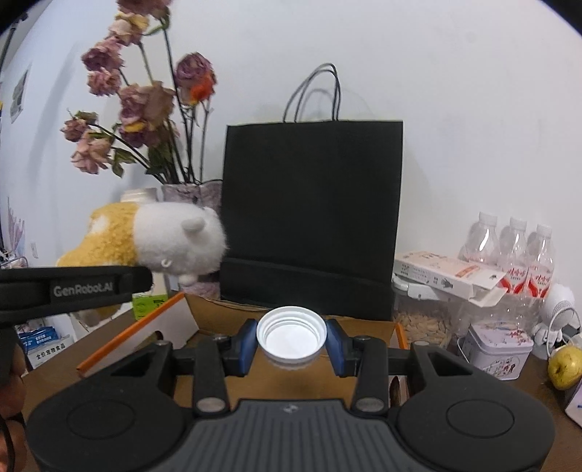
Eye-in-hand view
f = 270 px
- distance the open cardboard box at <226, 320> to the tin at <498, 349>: 15.9 in
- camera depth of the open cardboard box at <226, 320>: 15.7 in
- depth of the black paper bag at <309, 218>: 13.6 in
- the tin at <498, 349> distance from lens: 10.8 in
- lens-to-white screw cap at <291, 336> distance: 5.3 in
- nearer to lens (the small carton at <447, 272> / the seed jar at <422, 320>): the small carton
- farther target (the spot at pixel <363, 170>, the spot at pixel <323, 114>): the spot at pixel <323, 114>
